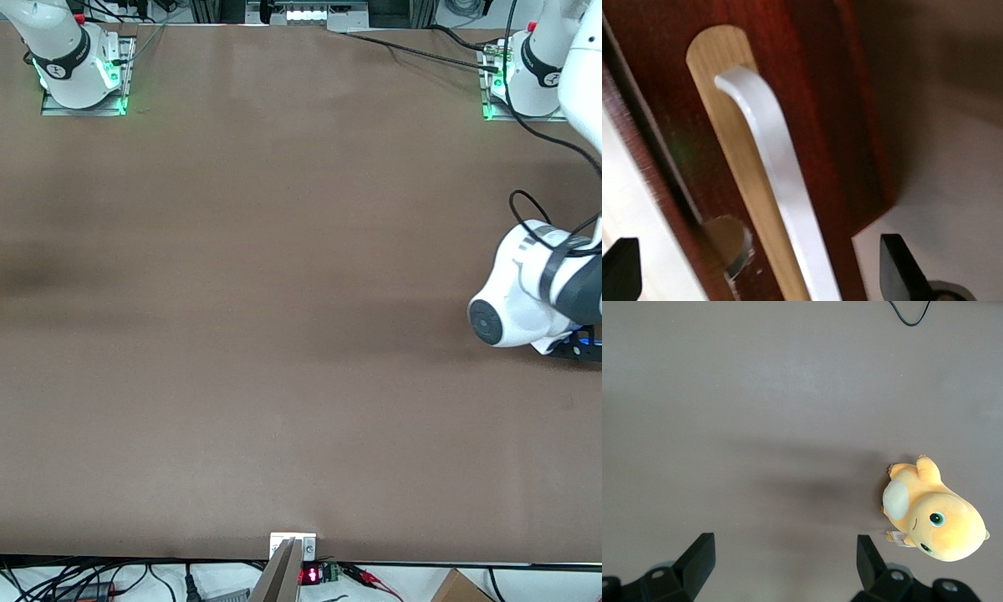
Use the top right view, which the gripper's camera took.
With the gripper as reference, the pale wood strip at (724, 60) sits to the left.
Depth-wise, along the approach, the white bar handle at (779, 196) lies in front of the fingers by 0.8 in.
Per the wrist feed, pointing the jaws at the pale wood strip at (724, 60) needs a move up.
